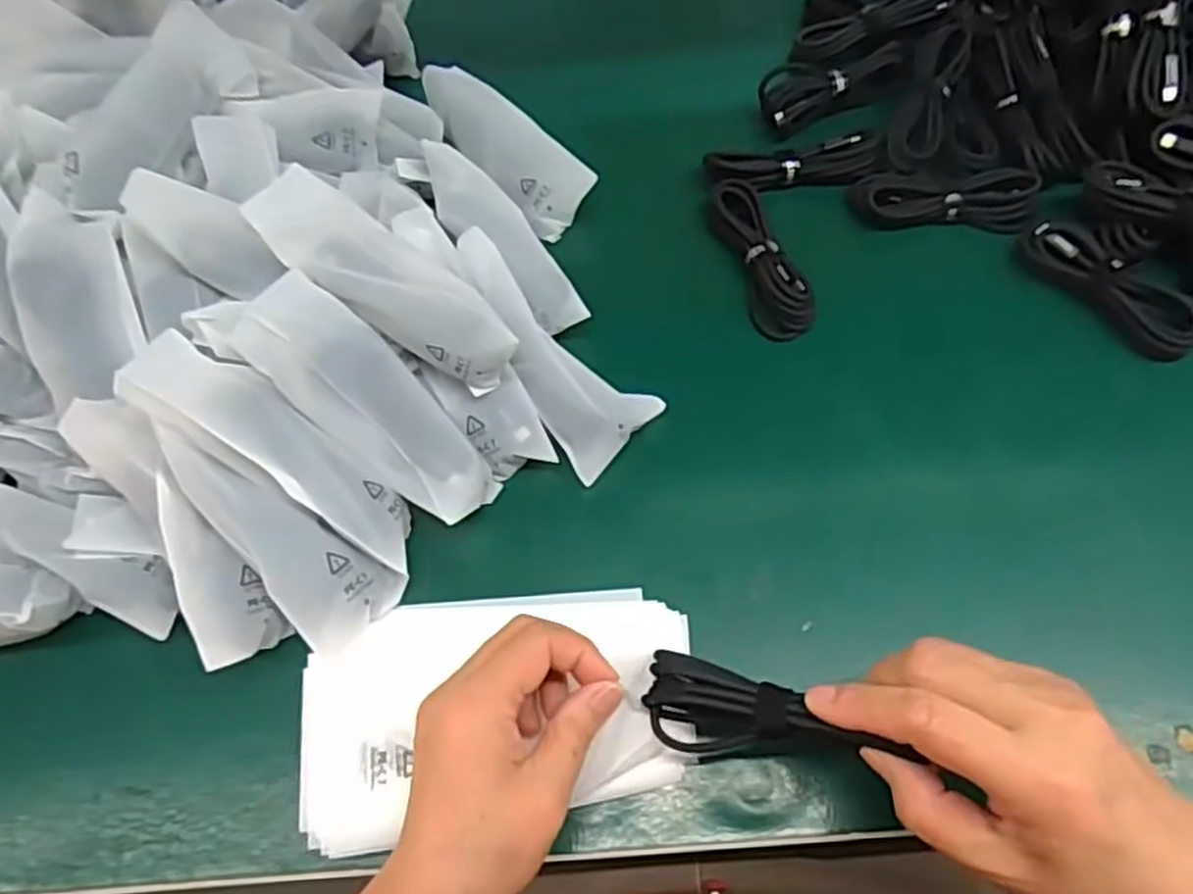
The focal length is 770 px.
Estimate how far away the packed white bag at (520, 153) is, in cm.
50.9
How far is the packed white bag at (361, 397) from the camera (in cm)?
39.5
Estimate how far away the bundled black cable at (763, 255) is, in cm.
47.1
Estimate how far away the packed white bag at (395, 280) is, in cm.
39.5
